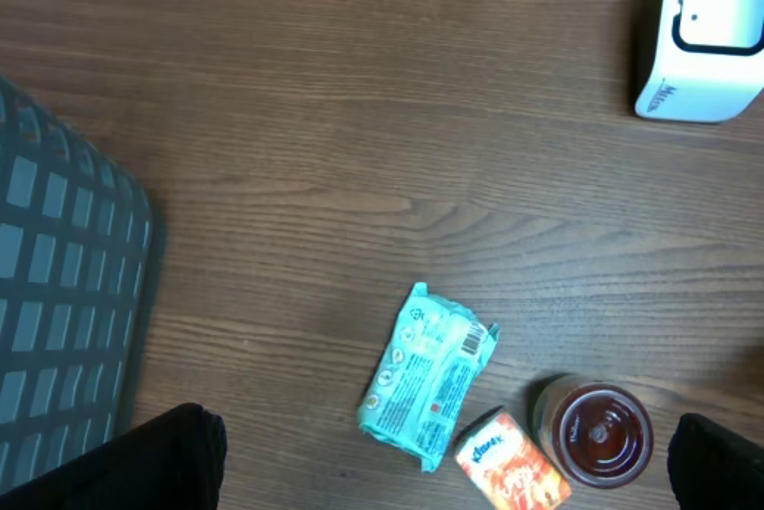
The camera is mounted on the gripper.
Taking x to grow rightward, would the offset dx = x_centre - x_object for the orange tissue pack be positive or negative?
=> negative
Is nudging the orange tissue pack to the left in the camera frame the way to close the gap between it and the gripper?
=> yes
